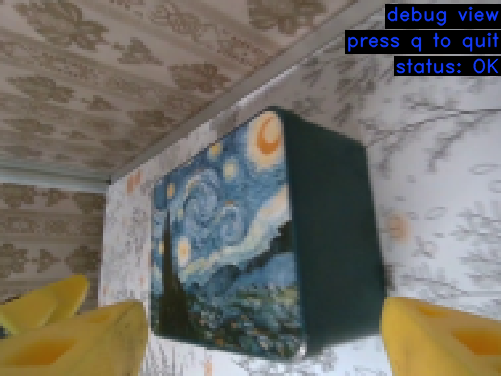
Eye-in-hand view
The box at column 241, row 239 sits 7 inches from the camera.
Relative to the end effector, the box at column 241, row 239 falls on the left.
